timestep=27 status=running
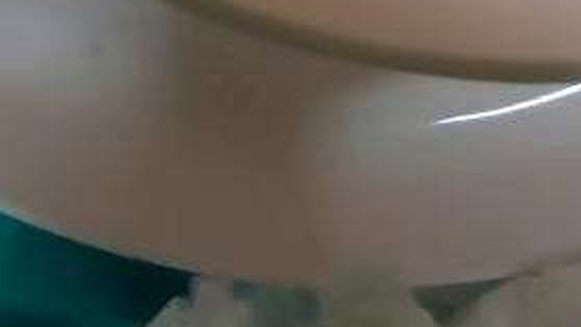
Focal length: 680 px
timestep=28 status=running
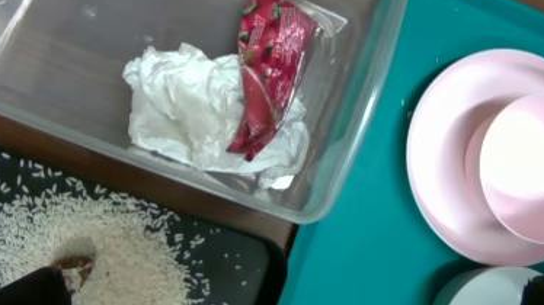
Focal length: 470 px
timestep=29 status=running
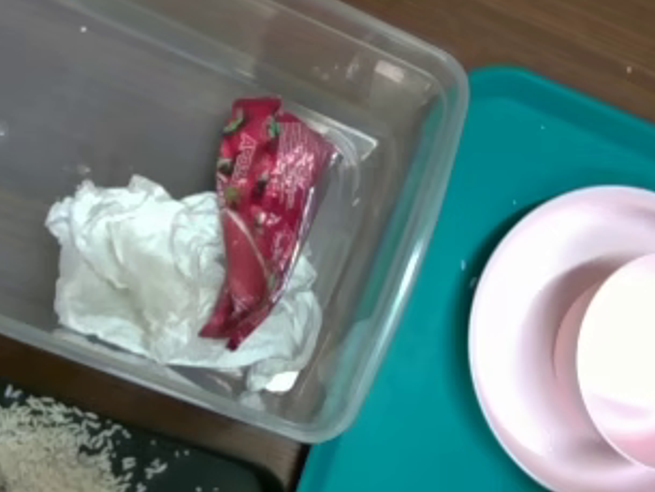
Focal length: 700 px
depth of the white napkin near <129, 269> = 33.5 centimeters
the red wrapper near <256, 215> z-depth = 35.2 centimeters
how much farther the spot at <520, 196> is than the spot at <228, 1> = 8.6 centimeters
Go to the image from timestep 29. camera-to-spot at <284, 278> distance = 34.7 centimeters
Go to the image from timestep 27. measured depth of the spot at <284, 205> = 8.5 centimeters
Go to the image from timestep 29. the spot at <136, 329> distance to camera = 32.9 centimeters
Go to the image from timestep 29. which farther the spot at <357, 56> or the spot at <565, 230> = the spot at <565, 230>
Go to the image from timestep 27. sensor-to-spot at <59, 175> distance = 8.0 centimeters
